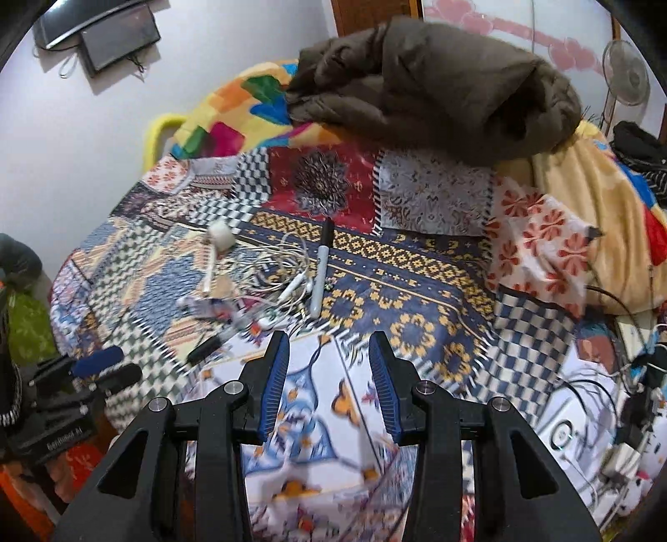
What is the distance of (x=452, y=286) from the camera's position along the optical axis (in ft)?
0.772

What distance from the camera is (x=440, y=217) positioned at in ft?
0.974

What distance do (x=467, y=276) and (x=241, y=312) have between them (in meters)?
0.244

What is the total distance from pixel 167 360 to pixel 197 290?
97 mm

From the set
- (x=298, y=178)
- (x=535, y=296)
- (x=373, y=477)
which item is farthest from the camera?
(x=298, y=178)

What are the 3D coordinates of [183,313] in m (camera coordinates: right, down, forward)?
(-0.176, 0.046, 0.281)

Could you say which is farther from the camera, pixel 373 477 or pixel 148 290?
pixel 148 290

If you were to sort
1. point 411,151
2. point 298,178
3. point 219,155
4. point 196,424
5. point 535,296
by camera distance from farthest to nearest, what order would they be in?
point 219,155
point 298,178
point 411,151
point 535,296
point 196,424

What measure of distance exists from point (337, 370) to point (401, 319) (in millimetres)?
74

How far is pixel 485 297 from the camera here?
0.821 feet

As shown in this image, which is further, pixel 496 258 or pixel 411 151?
pixel 411 151

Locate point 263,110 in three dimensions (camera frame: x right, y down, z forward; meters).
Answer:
(-0.157, -0.418, 0.538)

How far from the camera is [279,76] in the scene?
64.8 cm

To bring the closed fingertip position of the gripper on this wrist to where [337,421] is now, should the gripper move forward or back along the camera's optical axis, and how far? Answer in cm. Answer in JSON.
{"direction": "forward", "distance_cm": 5.9}

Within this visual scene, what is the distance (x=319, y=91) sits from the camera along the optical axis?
39.6 cm

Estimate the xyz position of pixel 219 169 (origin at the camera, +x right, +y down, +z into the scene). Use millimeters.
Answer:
(-250, -251, 532)

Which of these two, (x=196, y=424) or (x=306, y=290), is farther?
(x=306, y=290)

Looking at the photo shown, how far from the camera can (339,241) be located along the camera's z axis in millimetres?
294

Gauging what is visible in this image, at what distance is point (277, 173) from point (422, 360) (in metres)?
0.370

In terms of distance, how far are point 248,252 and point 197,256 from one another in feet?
0.281

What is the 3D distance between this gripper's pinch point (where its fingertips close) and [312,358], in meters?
0.103

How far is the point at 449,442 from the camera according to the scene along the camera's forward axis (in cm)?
5.0

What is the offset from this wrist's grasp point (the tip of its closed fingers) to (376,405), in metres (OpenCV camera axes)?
(0.040, 0.070, 0.060)

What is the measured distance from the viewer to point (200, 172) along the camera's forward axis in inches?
22.67

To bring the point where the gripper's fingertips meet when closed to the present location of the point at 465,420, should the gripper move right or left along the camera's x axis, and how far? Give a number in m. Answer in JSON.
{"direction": "right", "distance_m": 0.040}

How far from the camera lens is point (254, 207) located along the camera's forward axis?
0.363 m

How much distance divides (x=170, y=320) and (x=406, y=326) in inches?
10.83
